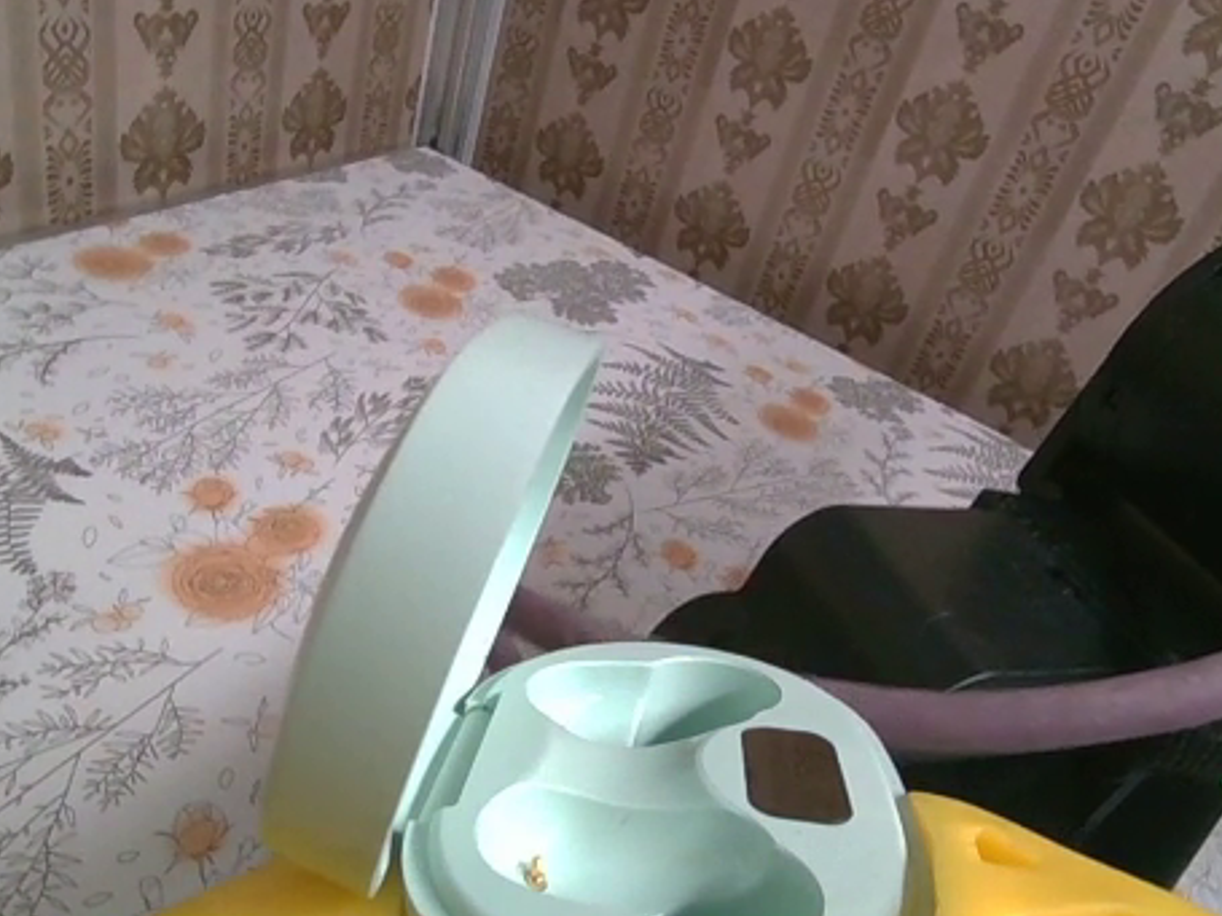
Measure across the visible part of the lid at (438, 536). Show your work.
Real span: about 4.2 cm
Edge pixels: (303, 866), (527, 319)
Apparent span = sqrt((527 - 303)^2 + (866 - 319)^2) = 591 px
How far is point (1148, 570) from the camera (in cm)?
18.7
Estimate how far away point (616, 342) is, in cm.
69.0
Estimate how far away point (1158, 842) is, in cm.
19.2
